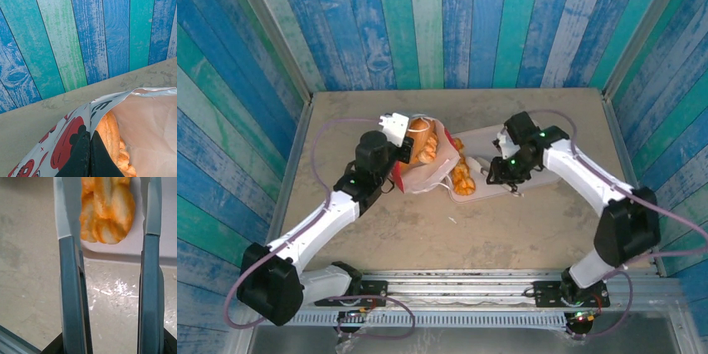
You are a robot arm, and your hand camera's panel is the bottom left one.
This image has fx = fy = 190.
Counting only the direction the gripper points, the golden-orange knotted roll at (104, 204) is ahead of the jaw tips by 134 millimetres.
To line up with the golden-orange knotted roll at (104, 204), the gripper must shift left.
